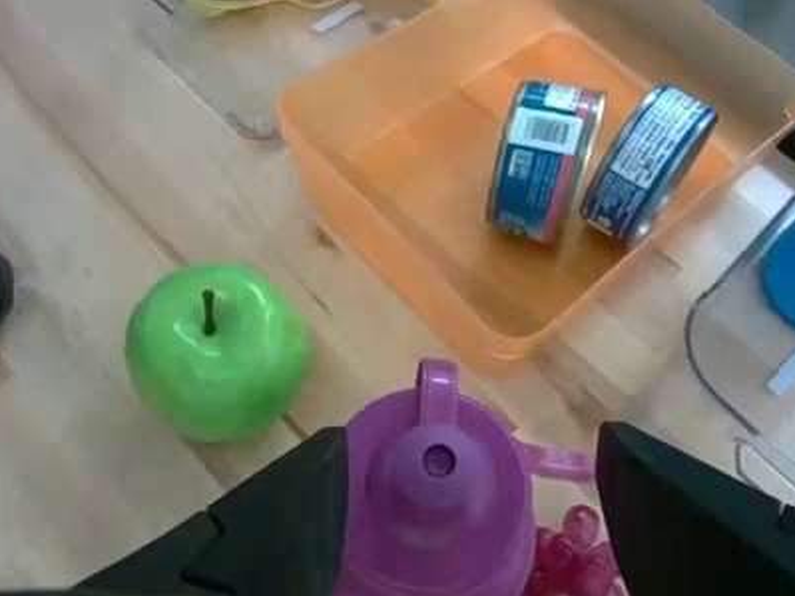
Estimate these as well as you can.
The can at <554, 114> has a width of 4.3 centimeters.
From the image, the width of the apple at <218, 331> is estimated at 7.7 centimeters.
At its longest, the can at <554, 114> measures roughly 7.6 centimeters.
Checking the orange bin against the apple at <218, 331>, the one with less depth is the apple.
